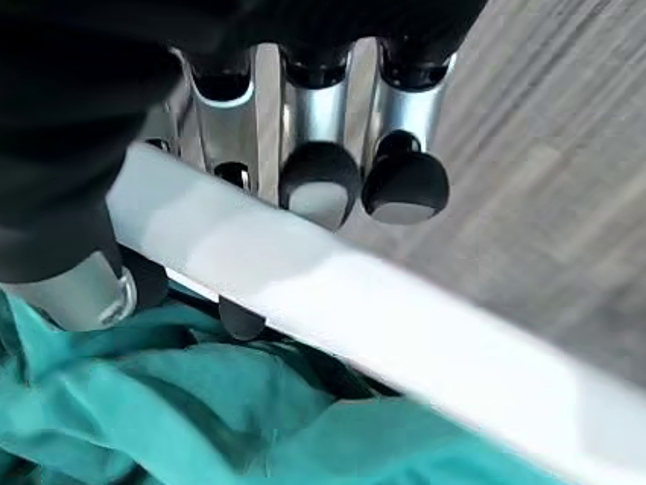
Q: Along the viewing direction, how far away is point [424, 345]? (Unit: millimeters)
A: That's 168 millimeters.
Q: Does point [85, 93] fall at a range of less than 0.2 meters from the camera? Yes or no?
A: Yes
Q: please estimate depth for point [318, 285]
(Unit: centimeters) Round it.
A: I'd say 15 centimeters.
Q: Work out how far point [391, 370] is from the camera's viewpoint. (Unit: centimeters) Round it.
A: 17 centimeters, roughly.
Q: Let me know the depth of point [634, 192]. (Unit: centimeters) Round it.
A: 62 centimeters or so.
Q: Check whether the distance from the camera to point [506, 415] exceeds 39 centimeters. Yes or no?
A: No
